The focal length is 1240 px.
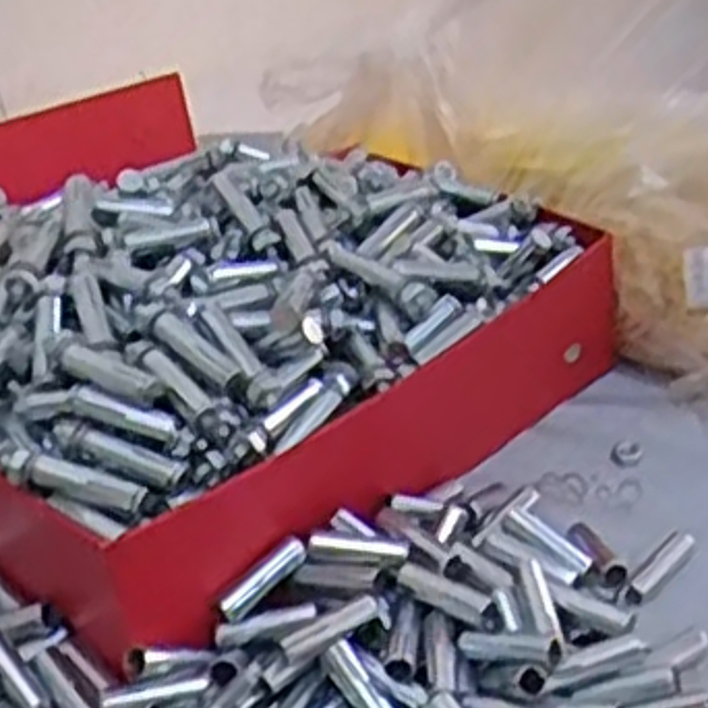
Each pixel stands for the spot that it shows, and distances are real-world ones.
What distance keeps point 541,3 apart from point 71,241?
29.2cm

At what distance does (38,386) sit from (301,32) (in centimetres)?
62.9

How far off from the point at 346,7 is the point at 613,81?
0.481 meters

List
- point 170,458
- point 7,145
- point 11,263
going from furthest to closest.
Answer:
point 7,145, point 11,263, point 170,458

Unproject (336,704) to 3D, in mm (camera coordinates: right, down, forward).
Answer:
(-6, 128, 462)

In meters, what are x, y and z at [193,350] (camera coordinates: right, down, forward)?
(-0.063, -0.001, 0.496)

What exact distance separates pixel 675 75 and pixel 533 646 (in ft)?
1.115

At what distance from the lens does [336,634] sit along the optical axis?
0.467m

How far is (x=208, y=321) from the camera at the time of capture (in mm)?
507

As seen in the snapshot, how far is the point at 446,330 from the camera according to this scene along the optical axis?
0.545 metres

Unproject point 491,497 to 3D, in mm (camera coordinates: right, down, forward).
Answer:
(61, 64, 551)

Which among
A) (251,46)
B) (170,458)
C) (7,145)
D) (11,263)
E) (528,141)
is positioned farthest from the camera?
(251,46)

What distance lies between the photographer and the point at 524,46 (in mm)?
685

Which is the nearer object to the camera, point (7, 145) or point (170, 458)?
point (170, 458)

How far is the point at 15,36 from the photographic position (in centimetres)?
85.8

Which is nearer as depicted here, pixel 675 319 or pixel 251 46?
pixel 675 319

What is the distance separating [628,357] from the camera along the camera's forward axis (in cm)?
63.0

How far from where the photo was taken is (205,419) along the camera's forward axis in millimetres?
481

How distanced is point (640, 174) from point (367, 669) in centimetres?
28.6

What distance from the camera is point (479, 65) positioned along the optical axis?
2.305ft

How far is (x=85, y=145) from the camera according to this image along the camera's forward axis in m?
0.788

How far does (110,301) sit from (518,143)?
0.257 meters
